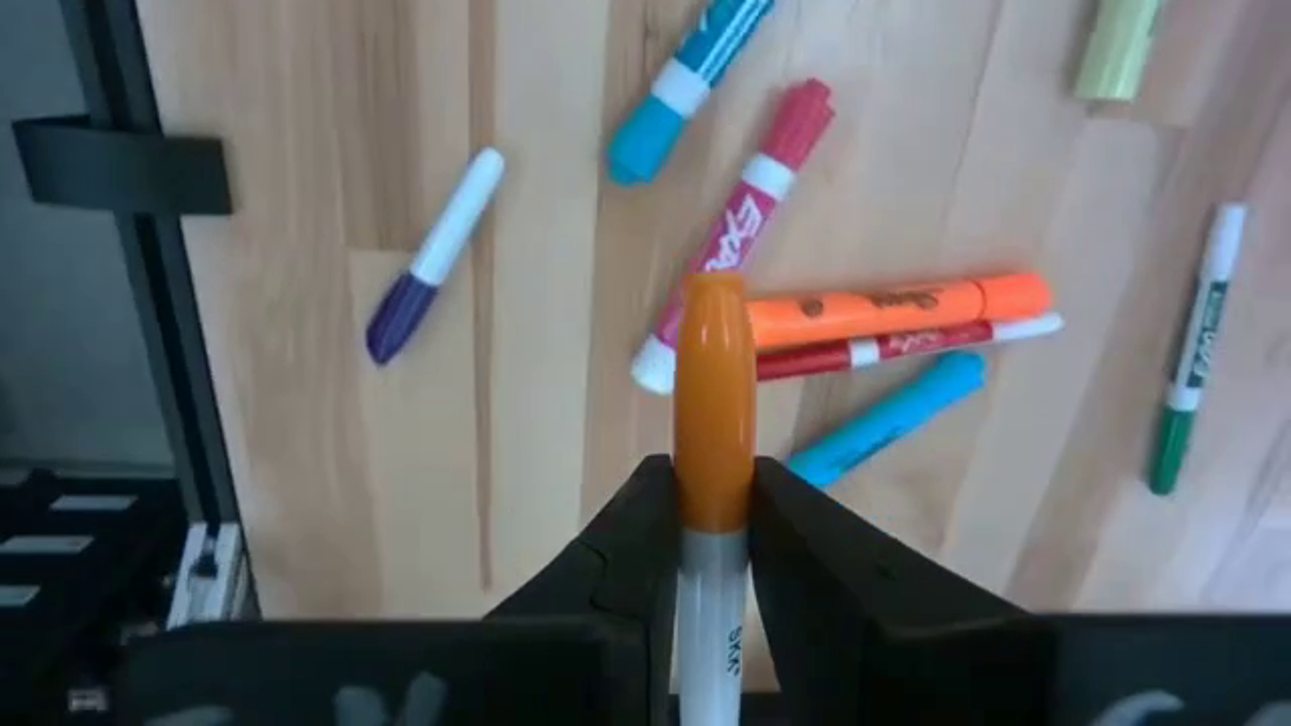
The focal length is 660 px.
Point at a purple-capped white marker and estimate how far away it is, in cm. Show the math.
Location: (406, 303)
Endpoints: (371, 357), (501, 155)
Span in the image = √((501 − 371)² + (357 − 155)²) = 240 px
Actual span ≈ 8.6 cm
Distance from the camera = focal length × actual span / span in the image = 660 × 8.6 / 240 = 23.6 cm
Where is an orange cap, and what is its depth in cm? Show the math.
Location: (715, 400)
Endpoints: (711, 531), (718, 273)
Span in the image = √((718 − 711)² + (531 − 273)²) = 258 px
Actual span ≈ 3.7 cm
Distance from the camera = focal length × actual span / span in the image = 660 × 3.7 / 258 = 9.5 cm
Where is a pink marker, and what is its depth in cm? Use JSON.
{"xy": [803, 113], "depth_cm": 21.5}
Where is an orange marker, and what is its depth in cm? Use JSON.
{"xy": [836, 315], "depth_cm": 24.5}
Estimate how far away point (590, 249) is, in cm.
24.0
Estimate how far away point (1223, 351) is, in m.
0.29
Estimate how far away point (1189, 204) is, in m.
0.26
